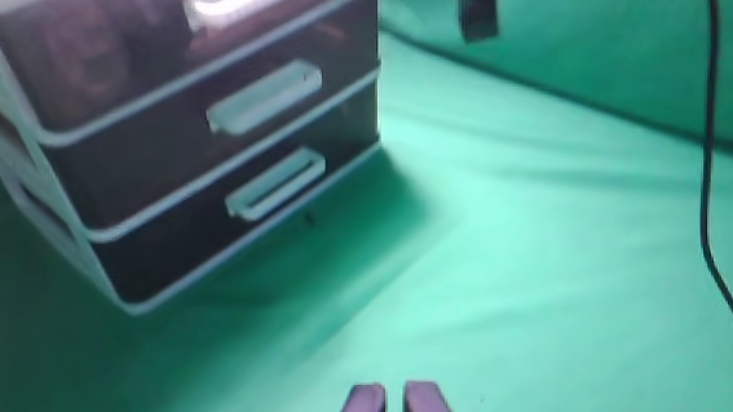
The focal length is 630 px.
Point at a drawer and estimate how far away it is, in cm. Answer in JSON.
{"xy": [168, 247], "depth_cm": 57.0}
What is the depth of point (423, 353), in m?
0.553
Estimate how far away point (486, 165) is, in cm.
71.8
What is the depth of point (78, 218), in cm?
50.8
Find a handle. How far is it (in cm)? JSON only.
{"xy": [291, 175], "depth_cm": 62.4}
